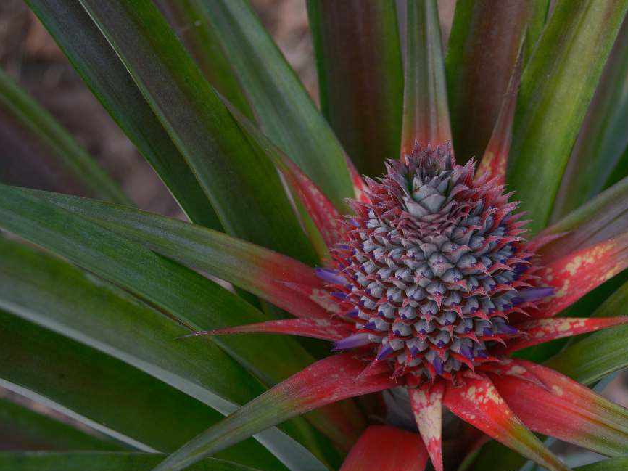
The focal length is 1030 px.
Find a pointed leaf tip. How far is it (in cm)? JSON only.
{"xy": [502, 423], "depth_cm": 41.9}
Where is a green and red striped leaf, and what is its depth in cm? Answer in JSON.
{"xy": [270, 412], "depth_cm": 39.6}
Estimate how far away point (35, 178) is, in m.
0.55
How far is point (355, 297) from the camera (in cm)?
46.3
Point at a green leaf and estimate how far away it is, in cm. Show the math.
Position in the image: (195, 247)
Edge pixels: (39, 197), (317, 281)
Apparent span = √((317 − 39)² + (281 − 197)²) = 290 px
Actual span ≈ 12.2 cm
Depth = focal length × actual span / apparent span = 1030 × 12.2 / 290 = 43.3 cm
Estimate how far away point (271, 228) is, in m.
0.51
